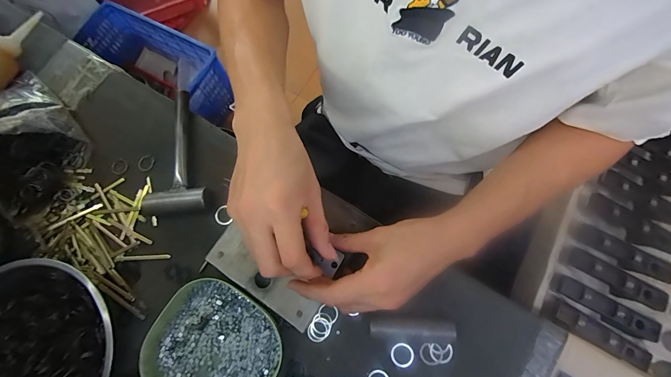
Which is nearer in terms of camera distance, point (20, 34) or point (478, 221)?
point (478, 221)

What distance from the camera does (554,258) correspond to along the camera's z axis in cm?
51.2

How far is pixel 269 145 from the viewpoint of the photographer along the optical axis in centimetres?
28.5

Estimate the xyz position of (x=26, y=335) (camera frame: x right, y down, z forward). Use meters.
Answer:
(-0.344, 0.163, 0.359)

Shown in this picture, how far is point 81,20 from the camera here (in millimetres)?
1203

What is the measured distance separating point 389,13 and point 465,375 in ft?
1.239

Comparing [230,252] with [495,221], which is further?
[230,252]

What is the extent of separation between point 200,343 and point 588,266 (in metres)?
0.576

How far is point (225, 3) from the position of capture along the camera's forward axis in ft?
1.249

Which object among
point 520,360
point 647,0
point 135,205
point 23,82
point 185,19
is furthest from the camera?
point 185,19

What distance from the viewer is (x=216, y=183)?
1.404ft

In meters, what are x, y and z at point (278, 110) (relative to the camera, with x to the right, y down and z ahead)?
(-0.054, -0.075, 0.310)

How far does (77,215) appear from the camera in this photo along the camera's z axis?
0.425 m

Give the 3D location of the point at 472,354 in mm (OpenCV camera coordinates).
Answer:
(154, 187, 363)

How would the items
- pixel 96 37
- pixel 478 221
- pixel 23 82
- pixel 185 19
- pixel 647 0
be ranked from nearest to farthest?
1. pixel 647 0
2. pixel 478 221
3. pixel 23 82
4. pixel 96 37
5. pixel 185 19

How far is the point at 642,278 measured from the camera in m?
0.499

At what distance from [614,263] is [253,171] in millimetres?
582

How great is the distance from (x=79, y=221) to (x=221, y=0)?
33.7cm

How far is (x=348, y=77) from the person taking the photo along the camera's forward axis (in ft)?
1.243

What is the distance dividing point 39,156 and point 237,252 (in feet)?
1.003

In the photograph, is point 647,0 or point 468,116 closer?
point 647,0

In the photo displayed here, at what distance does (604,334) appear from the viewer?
46.7 cm

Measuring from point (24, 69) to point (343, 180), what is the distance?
51.5cm
